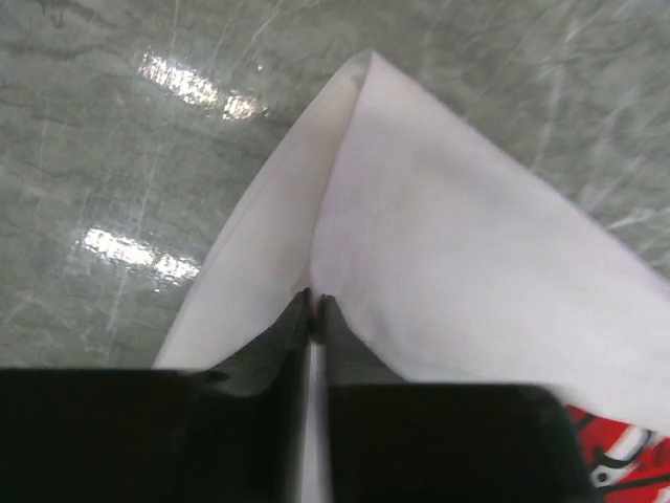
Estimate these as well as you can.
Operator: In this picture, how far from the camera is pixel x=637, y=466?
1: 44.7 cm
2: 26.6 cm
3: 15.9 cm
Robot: 2: 26.6 cm
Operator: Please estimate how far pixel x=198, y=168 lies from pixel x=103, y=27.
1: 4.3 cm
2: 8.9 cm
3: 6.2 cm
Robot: 3: 6.2 cm
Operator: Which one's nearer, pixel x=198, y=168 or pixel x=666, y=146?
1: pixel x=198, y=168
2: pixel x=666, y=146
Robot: 1: pixel x=198, y=168
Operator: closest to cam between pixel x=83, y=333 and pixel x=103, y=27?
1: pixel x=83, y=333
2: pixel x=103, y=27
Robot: 2: pixel x=103, y=27
